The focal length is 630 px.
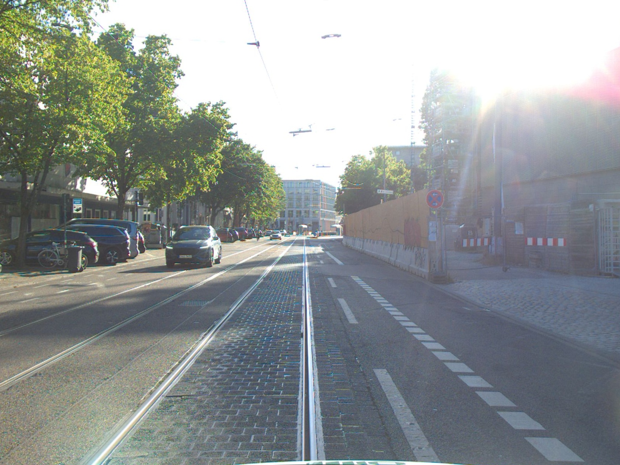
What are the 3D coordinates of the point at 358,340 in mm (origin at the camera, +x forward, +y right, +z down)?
(8745, 674, 1441)

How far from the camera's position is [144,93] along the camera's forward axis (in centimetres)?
3337

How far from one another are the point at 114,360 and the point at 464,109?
194ft

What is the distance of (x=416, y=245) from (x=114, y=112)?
541 inches

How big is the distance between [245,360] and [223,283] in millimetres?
10618

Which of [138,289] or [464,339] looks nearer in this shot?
[464,339]

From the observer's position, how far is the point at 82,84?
78.0 feet

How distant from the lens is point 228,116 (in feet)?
121

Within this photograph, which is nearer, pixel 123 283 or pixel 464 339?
pixel 464 339

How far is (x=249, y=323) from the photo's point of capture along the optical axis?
401 inches

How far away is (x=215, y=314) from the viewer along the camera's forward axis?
1119 cm

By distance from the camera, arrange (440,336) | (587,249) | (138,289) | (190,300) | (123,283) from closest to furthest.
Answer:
(440,336) < (190,300) < (138,289) < (123,283) < (587,249)

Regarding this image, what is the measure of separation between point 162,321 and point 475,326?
5.21 metres

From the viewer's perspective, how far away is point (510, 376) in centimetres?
677

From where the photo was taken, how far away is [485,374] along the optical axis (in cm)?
681

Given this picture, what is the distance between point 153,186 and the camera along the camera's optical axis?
135 feet

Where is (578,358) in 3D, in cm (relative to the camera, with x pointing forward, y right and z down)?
(795, 344, 154)

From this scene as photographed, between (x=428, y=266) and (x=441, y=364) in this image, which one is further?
(x=428, y=266)

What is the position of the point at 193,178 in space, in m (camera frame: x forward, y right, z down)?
(48.18, -8.94, -3.99)

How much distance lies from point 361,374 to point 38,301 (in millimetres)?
9125

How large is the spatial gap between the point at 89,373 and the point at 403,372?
130 inches

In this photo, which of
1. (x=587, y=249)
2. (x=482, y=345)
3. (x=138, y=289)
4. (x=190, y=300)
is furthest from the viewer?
(x=587, y=249)

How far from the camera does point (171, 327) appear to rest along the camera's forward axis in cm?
951
